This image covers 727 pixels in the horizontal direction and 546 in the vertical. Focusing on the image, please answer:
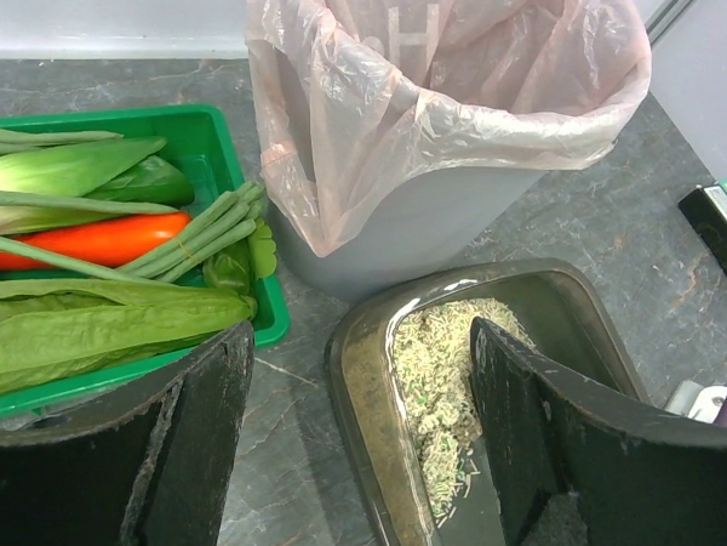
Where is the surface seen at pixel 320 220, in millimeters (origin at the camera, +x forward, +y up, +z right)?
(265, 29, -24)

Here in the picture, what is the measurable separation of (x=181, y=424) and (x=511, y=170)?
237 mm

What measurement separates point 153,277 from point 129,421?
33.6 cm

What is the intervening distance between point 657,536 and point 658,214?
71.6cm

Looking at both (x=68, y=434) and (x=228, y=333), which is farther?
(x=228, y=333)

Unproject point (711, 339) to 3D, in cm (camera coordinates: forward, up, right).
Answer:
(57.4, -8.1, 42.8)

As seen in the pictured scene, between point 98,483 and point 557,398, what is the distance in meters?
0.074

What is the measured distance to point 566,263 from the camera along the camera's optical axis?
0.411 metres

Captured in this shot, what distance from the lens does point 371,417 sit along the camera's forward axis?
33.5 cm

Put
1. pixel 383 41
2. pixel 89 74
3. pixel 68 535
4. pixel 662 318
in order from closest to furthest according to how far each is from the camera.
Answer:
pixel 68 535
pixel 383 41
pixel 89 74
pixel 662 318

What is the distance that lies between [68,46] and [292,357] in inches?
16.75

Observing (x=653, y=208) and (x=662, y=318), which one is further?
(x=653, y=208)

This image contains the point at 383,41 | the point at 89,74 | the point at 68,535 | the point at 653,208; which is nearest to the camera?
the point at 68,535

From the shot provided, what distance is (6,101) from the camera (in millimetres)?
468

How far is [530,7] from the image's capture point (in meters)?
0.356

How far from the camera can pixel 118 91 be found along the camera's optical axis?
510 millimetres

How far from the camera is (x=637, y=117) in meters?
0.758

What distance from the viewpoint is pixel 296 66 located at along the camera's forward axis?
23.0cm

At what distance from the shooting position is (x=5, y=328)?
0.281m

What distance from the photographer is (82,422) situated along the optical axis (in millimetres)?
74

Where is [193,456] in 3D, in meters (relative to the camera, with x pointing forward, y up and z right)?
(0.098, -0.038, -0.035)

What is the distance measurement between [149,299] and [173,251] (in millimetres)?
52

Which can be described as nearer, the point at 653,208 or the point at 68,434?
the point at 68,434
